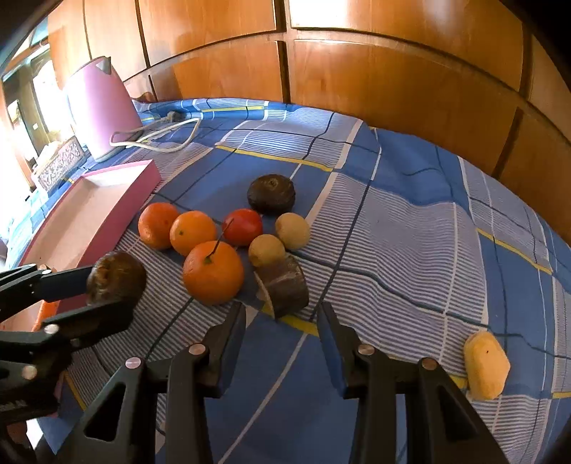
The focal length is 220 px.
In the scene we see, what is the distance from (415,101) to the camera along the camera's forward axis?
0.223 meters

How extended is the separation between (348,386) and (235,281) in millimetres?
89

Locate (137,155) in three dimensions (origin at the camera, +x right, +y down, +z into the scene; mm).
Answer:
(-256, -167, 302)

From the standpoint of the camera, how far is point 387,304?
0.428ft

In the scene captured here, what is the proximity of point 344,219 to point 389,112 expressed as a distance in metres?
0.232

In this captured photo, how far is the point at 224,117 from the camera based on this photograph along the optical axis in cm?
34.9

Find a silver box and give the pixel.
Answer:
(59,162)

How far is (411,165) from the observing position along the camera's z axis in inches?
8.32

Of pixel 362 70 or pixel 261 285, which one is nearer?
pixel 261 285

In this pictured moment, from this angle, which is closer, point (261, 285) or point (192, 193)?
point (261, 285)

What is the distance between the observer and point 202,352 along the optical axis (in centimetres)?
7.4

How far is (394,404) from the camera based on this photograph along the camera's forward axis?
1.85 inches

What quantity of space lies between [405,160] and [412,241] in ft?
0.410

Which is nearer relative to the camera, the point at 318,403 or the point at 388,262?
the point at 318,403

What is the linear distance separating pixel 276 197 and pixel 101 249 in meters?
0.169

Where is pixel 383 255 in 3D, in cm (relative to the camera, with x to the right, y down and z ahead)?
(7.7, 0.5, 15.3)

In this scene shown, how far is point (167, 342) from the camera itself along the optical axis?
12.2cm

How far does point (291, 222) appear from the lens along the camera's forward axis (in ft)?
0.510
